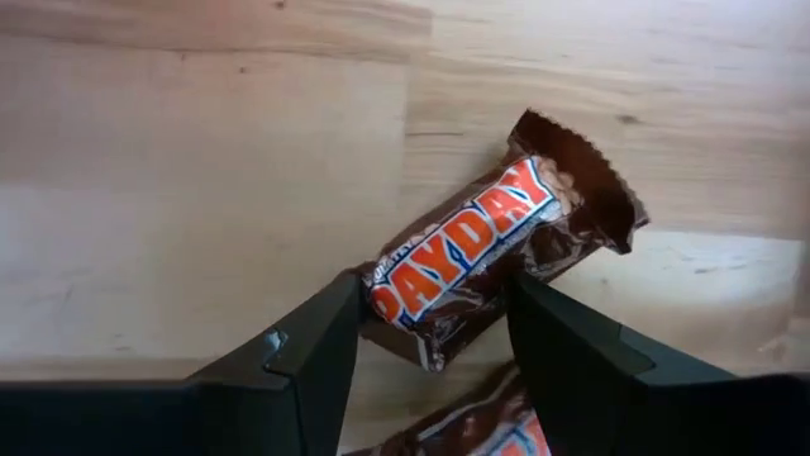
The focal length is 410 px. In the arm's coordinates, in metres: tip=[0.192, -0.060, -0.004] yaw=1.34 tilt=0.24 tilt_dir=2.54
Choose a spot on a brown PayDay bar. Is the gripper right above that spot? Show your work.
Brown PayDay bar: pixel (475, 247)
Going straight down, the gripper lands at: (443, 294)
Gap right in the image ≈ 0.006 m
Gap up in the image ≈ 0.015 m
Image right, in the arm's axes = (cos(yaw), sin(yaw)) = (cos(1.34), sin(1.34)) = (0.229, 0.973)
Image up, in the arm's axes = (-sin(yaw), cos(yaw)) = (-0.973, 0.229)
Move = gap right × image right + gap up × image up = 0.006 × (0.229, 0.973) + 0.015 × (-0.973, 0.229) = (-0.013, 0.009) m
Goal = tip + move = (0.192, -0.060) + (-0.013, 0.009) = (0.179, -0.051) m
Length of the move = √((-0.013)² + 0.009²) = 0.016 m
Lined up (within 0.02 m)? 0.016 < 0.02, so yes
